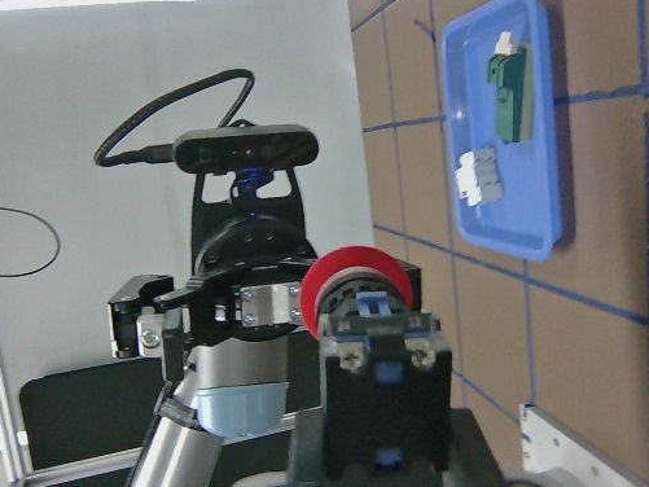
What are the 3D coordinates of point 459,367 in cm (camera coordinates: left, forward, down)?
(-25.1, 112.3, 23.1)

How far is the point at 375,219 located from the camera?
1.489 meters

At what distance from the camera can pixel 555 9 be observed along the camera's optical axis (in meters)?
0.686

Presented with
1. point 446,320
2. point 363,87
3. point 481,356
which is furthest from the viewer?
point 363,87

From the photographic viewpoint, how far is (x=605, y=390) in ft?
2.332

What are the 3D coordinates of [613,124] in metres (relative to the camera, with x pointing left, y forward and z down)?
(-0.304, 0.624, -0.125)

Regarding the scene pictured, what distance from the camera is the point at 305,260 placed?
1.089 ft

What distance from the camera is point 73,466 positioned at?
148.7 centimetres

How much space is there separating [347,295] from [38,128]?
2328mm

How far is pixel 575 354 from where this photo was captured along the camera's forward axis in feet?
2.484

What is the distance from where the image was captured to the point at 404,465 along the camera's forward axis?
153 millimetres

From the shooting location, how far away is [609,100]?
62.5cm

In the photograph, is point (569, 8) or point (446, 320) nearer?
point (569, 8)

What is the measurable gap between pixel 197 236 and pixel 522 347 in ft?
2.124

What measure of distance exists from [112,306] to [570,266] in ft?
2.001

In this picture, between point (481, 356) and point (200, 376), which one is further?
point (481, 356)

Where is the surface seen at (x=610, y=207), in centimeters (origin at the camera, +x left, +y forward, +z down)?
(-31.3, 65.0, -3.9)

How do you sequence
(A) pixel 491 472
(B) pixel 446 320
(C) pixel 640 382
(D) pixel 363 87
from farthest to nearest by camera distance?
(D) pixel 363 87 → (B) pixel 446 320 → (C) pixel 640 382 → (A) pixel 491 472

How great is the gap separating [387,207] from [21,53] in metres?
1.620

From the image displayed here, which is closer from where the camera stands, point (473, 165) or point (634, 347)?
point (634, 347)

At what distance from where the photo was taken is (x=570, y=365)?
77.4 centimetres

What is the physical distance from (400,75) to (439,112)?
183 mm

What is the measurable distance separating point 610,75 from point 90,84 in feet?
6.753
